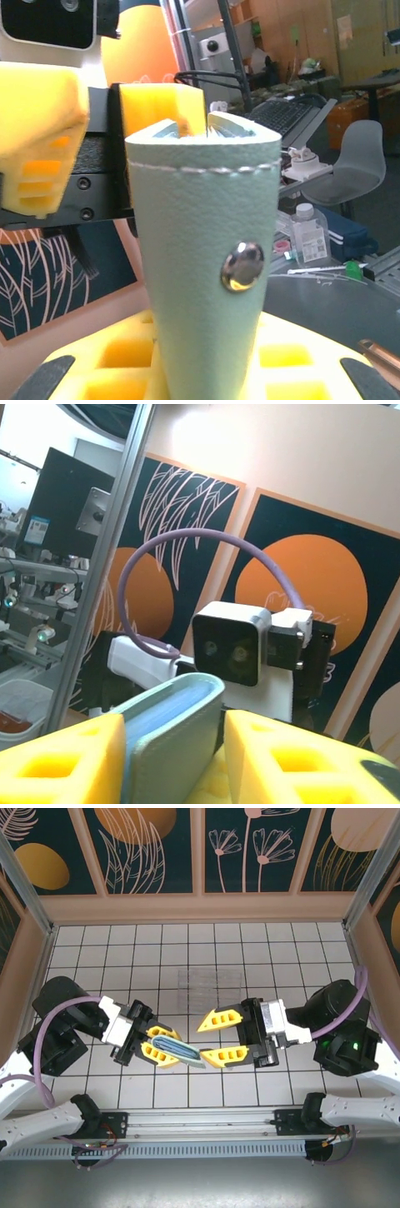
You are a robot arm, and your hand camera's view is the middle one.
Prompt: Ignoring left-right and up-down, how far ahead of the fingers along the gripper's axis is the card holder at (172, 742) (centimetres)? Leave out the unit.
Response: 1

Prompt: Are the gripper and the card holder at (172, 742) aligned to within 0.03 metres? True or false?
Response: True.

